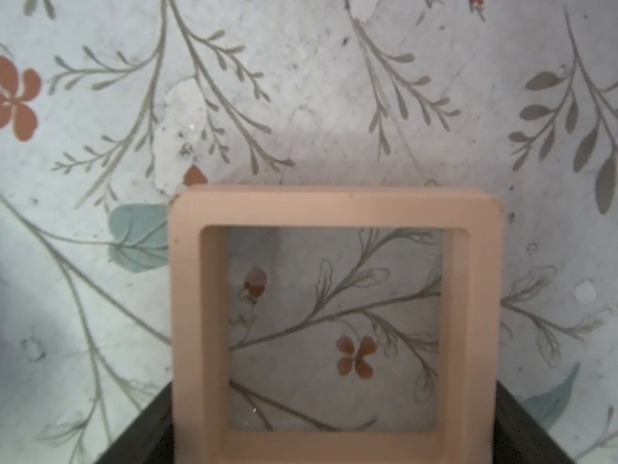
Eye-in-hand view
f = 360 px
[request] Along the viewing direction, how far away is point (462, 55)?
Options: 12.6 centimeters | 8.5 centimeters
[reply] 8.5 centimeters
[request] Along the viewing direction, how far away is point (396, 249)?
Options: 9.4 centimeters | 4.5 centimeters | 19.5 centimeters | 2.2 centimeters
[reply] 9.4 centimeters
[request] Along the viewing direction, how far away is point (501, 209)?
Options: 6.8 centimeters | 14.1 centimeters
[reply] 6.8 centimeters
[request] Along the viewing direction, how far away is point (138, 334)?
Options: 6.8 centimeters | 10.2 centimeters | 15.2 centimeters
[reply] 10.2 centimeters
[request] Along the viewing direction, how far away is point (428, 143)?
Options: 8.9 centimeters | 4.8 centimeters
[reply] 8.9 centimeters
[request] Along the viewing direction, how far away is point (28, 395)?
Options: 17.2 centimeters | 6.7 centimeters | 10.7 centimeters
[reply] 10.7 centimeters
